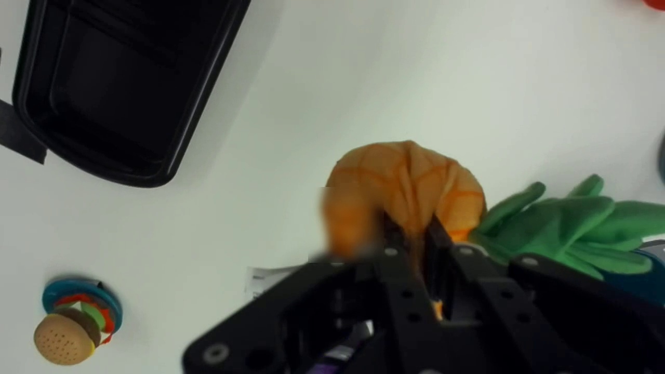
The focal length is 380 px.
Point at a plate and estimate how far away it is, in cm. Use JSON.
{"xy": [119, 98], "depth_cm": 36.4}
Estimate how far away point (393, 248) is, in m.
0.131
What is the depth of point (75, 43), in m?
0.341
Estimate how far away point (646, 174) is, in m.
0.381
